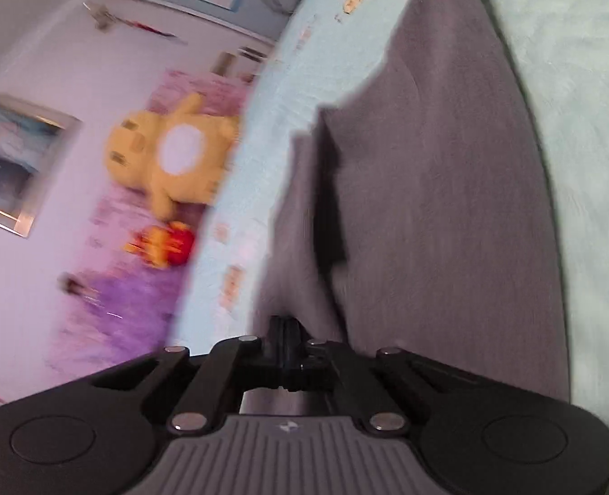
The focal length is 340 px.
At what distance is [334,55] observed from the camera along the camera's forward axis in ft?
1.294

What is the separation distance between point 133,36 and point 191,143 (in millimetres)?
1304

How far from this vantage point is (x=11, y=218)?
1.204 metres

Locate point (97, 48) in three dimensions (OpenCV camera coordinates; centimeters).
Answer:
(-131.9, -128.5, 159.0)

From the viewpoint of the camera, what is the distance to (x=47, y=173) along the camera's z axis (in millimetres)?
1335

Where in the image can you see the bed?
(596,130)

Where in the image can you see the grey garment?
[447, 175]

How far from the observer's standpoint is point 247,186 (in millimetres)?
661

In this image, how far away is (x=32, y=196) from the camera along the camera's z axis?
1.278m

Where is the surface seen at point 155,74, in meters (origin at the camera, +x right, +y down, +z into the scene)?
(-0.907, -1.062, 1.732)

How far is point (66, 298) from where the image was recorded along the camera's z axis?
3.866 feet

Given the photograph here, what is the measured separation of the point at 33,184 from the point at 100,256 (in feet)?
2.033

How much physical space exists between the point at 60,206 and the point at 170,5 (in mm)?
1681

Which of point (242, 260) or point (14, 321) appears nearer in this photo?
point (242, 260)

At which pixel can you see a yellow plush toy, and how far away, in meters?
[177, 152], 1.240 meters

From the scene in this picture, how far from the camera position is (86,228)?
4.478 feet

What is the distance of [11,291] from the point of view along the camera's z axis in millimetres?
1141

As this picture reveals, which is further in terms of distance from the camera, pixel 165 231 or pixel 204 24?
pixel 204 24

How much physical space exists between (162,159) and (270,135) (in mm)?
820

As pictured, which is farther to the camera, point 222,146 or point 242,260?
point 222,146
